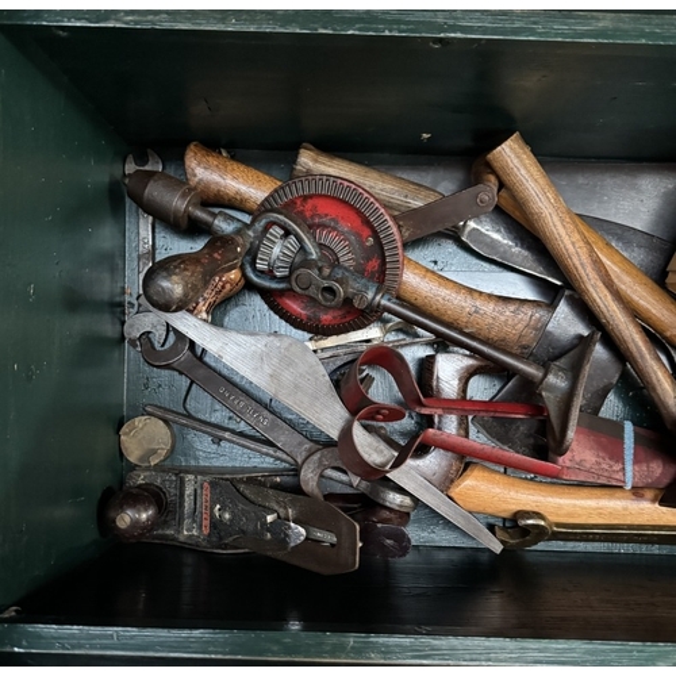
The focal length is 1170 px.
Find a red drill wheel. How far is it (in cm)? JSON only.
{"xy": [340, 244], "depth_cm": 88.8}
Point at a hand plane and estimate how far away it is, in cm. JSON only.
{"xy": [234, 515], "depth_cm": 88.0}
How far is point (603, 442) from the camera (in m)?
0.89
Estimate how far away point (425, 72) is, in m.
0.80
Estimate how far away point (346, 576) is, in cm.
89.1
